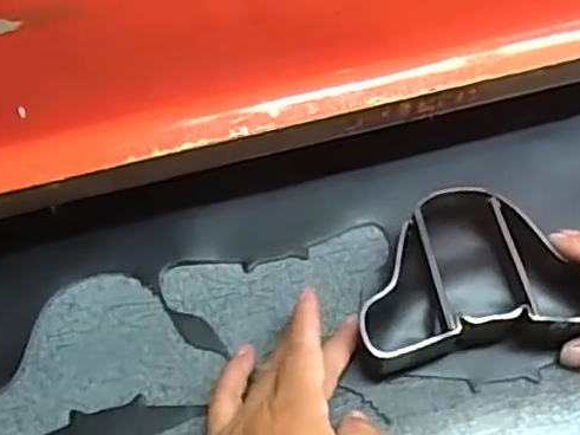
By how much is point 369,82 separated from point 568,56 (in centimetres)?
12.3

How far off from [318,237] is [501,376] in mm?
135

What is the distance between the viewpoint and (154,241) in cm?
45.6

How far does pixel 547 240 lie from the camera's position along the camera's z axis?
41.2 cm

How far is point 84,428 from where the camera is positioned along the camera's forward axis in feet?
1.308

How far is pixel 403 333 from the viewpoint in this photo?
419 millimetres

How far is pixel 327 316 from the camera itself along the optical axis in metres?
0.427

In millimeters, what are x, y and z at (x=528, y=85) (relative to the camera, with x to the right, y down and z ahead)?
(145, -80, 440)

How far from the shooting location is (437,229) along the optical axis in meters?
0.439

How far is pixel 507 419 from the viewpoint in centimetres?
39.6

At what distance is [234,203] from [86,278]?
10.1 cm

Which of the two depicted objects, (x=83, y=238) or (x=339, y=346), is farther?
(x=83, y=238)

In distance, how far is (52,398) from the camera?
1.335ft

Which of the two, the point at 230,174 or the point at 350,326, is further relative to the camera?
the point at 230,174

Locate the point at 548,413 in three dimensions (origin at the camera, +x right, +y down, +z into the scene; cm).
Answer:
(14.2, 10.7, 39.7)

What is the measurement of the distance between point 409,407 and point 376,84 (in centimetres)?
18.5

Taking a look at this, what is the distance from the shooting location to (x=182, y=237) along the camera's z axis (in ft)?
1.499

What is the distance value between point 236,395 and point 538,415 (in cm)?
16.5

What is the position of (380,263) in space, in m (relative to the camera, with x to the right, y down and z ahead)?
(0.056, 0.028, 0.444)
